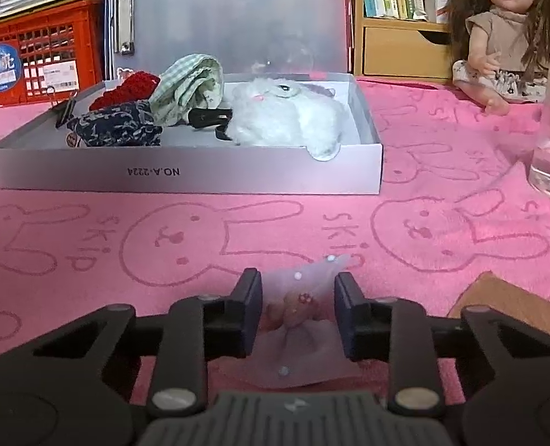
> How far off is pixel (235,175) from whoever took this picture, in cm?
Somewhere near 26.6 cm.
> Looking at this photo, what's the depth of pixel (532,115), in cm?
It's 42.3 cm away.
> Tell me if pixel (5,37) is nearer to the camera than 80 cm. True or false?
true
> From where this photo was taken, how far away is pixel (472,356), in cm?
The camera is 7.5 cm from pixel (472,356).
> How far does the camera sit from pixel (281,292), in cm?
It's roughly 13.3 cm from the lens.
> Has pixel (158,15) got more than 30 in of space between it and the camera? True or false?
false
